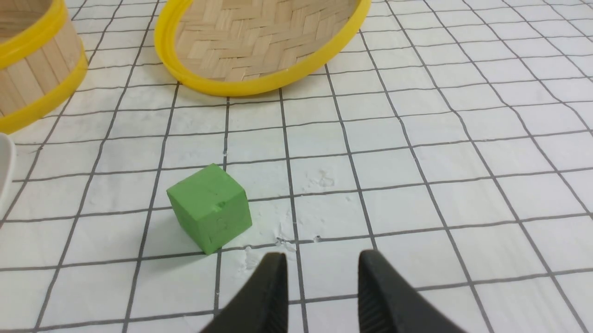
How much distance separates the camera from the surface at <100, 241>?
26.8 cm
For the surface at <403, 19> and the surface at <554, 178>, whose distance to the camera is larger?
the surface at <403, 19>
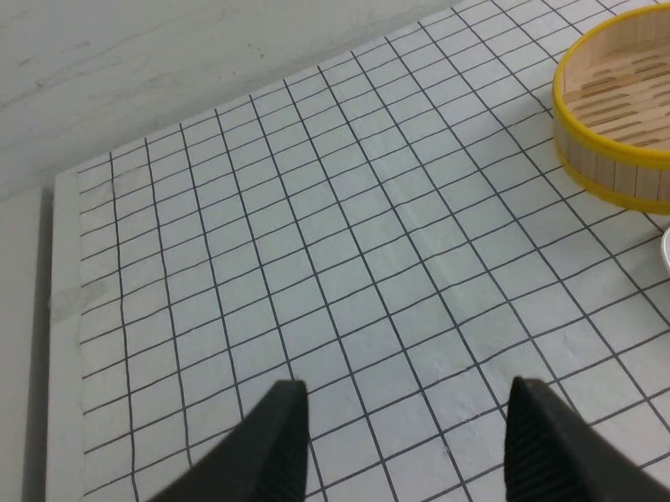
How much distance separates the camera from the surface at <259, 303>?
62.1 cm
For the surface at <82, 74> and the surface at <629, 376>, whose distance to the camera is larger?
the surface at <82, 74>
